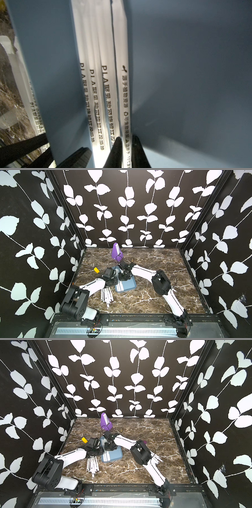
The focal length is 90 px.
what in-plane offset gets the end effector aligned with the innermost straw @ (x=125, y=101) in the wrist cam view
1: left: 0.1 cm, up: 4.0 cm
2: left: 0.1 cm, down: 4.0 cm
1
How far forward, along the gripper's axis, is the innermost straw @ (x=125, y=101) from the tips of the jaws?
0.6 cm
